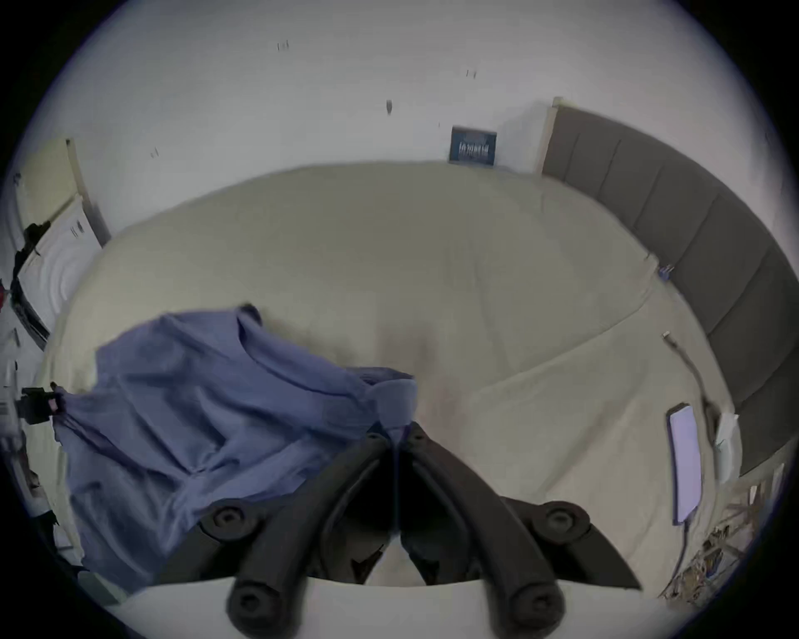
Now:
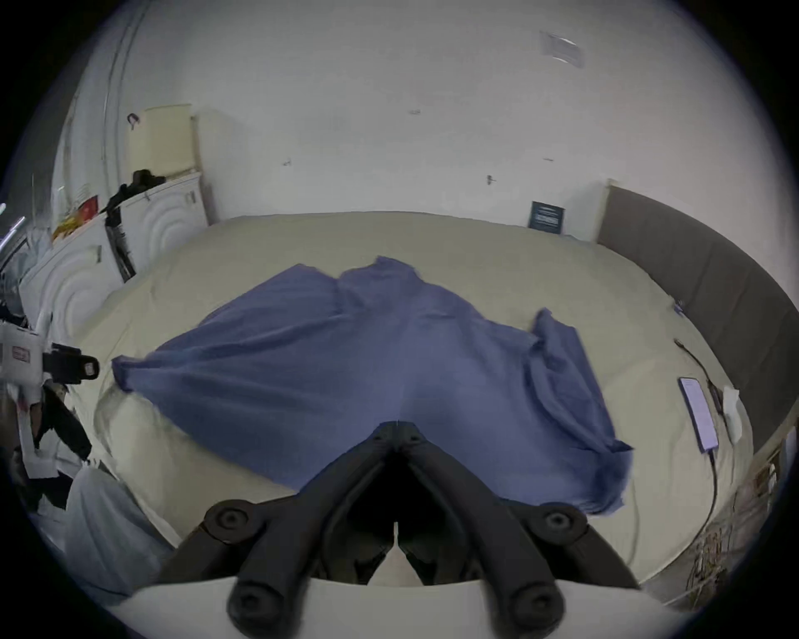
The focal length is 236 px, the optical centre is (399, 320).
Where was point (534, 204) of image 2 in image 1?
[455, 130]
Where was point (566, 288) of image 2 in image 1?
[490, 259]
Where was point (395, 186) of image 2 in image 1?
[270, 142]
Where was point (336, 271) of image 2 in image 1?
[147, 311]
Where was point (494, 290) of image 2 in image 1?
[333, 301]
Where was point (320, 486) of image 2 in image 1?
on the gripper
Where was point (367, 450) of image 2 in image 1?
on the gripper
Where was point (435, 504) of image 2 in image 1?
on the gripper
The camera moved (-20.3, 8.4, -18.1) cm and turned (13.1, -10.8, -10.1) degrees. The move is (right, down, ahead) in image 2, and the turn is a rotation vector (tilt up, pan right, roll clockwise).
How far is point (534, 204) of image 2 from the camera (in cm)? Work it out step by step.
Same point in image 1: (455, 130)
Lens distortion: too large to triangulate
Depth ~ 90.2 cm
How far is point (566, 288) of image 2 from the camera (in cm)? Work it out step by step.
Same point in image 1: (490, 259)
Lens distortion: too large to triangulate
Depth ~ 44.8 cm
